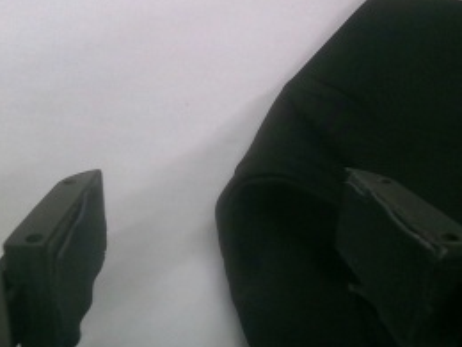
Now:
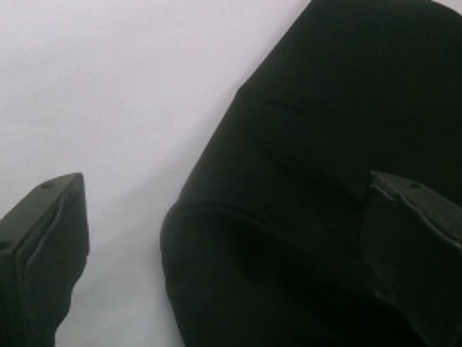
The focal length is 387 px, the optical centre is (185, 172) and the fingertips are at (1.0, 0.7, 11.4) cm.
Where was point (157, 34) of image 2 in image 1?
[210, 31]
